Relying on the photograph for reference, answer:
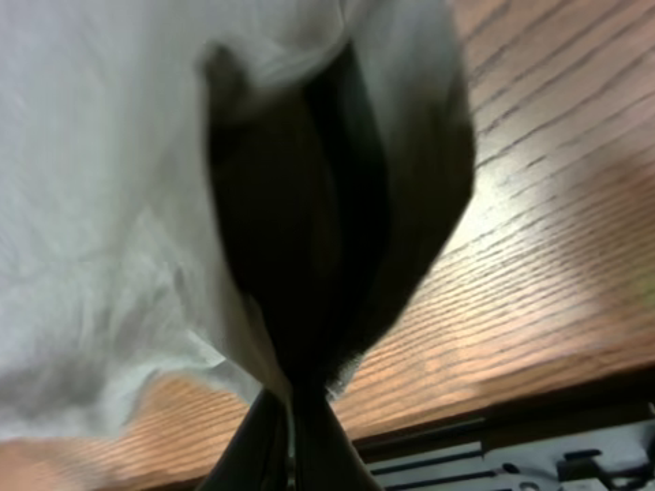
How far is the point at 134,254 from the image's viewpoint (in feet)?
0.752

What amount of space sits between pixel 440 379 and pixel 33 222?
0.796 ft

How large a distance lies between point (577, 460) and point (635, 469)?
0.171 feet

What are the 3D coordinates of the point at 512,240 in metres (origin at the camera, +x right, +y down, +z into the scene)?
(0.075, -0.002, 0.187)

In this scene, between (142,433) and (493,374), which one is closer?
(493,374)

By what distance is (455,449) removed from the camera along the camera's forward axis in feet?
0.825

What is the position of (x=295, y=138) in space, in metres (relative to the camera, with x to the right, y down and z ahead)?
(-0.013, -0.041, 0.171)

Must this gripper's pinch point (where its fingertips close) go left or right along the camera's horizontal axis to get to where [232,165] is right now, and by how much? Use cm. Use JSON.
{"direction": "left", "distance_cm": 3.1}

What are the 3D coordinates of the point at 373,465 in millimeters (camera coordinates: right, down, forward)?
(28, 138, 279)

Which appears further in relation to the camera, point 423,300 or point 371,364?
point 371,364

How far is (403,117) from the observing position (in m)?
0.163

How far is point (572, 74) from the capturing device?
14.7cm

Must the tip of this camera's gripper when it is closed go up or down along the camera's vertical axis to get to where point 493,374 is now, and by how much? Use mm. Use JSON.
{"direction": "down", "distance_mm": 32}

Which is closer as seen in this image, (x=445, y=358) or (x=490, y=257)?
(x=490, y=257)

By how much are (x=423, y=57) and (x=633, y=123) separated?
7.2cm

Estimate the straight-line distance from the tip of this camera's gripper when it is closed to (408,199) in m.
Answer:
0.109

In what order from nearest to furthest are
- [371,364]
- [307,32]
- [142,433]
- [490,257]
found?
[307,32]
[490,257]
[371,364]
[142,433]

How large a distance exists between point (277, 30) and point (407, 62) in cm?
4.6

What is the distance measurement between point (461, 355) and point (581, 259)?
75 mm

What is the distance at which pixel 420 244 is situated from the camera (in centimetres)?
19.4

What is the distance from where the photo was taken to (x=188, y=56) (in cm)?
16.3

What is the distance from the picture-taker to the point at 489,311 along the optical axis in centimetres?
21.1

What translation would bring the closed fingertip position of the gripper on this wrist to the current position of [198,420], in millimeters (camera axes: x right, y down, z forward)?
(-90, 99, 234)

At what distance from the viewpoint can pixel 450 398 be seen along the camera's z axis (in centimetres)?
25.3

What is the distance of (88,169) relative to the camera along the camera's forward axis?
0.207 m

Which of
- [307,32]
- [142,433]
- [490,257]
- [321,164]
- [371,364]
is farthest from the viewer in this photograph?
[142,433]

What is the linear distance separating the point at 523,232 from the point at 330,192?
79mm
